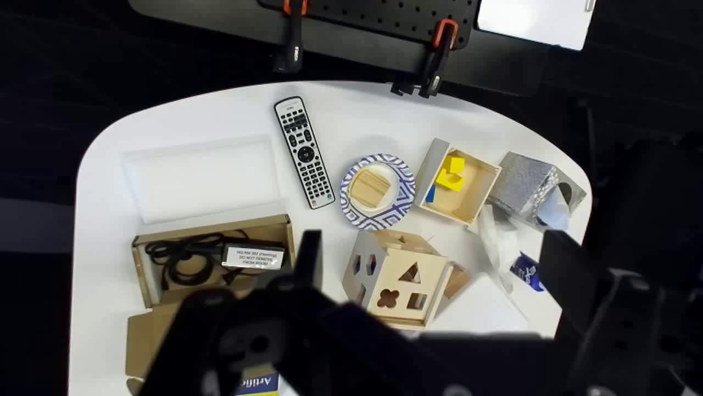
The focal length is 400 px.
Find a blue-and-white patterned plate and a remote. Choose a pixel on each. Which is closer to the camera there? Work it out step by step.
Blue-and-white patterned plate: pixel (372, 219), depth ≈ 79.2 cm
Remote: pixel (291, 113), depth ≈ 68.3 cm
Comparison: 68.3 < 79.2
Closer: remote
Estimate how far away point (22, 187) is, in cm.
126.4
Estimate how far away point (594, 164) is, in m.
1.75
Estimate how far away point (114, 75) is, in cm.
122.2
